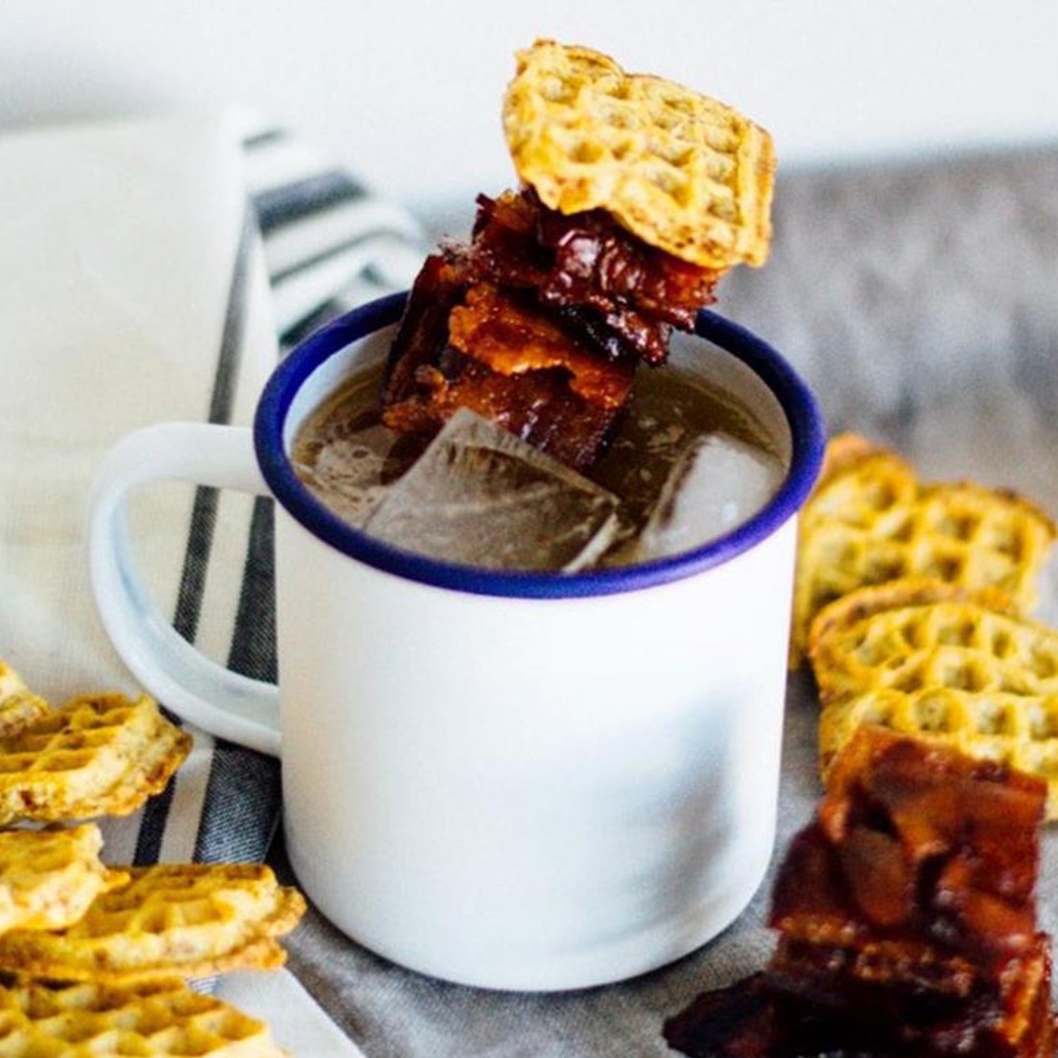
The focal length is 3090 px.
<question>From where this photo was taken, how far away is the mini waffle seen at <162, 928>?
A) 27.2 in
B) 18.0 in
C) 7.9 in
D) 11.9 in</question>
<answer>B)</answer>
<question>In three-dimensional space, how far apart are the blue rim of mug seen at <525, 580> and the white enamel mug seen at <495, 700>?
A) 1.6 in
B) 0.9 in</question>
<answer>B)</answer>
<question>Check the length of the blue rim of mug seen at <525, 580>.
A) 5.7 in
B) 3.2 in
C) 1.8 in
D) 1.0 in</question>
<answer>B)</answer>
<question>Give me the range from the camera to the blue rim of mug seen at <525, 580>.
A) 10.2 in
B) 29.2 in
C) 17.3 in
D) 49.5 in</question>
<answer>C)</answer>
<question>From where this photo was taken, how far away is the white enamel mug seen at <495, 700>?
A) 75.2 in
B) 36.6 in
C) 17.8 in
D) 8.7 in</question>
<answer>C)</answer>
